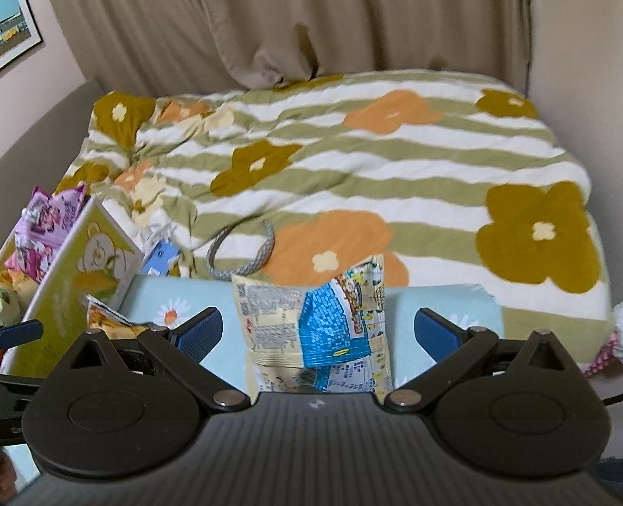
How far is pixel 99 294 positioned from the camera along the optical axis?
0.945 feet

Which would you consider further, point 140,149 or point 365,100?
point 140,149

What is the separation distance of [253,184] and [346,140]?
0.828ft

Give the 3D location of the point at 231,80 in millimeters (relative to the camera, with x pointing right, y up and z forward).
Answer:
(-374, 798, 1194)

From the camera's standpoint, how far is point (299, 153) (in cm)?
71.5

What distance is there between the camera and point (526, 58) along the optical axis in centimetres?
74.8

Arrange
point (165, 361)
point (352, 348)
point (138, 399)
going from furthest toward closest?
point (352, 348) > point (165, 361) > point (138, 399)

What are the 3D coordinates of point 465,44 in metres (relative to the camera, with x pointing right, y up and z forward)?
(0.594, 0.801, 0.835)

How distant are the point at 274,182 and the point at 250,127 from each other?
0.378 m

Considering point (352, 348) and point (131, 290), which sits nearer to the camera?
point (352, 348)

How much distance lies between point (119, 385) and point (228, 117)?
103.4 centimetres

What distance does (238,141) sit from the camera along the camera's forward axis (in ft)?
2.859

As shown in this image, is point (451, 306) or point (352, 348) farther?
point (451, 306)

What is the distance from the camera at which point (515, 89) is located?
86.8 centimetres

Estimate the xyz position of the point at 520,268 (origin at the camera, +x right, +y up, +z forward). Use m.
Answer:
(0.347, -0.029, 0.412)

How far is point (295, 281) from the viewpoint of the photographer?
510mm

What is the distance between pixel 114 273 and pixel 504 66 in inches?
55.39

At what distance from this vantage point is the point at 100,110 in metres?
0.920

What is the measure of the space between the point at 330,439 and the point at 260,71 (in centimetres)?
126.6

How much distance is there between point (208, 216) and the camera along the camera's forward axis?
67.2 cm

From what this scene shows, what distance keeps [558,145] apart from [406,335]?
2.393ft

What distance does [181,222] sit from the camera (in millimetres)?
673

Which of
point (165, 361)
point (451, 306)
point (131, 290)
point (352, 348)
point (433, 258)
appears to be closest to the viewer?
point (165, 361)
